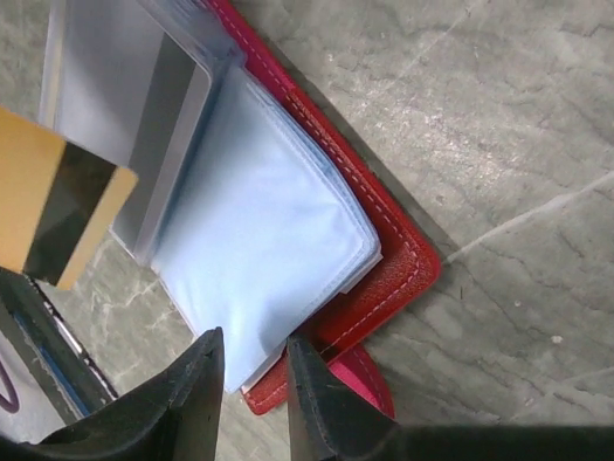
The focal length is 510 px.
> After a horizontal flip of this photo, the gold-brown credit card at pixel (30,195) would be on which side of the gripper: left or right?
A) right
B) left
A
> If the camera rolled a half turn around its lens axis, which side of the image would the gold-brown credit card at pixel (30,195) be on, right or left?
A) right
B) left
A
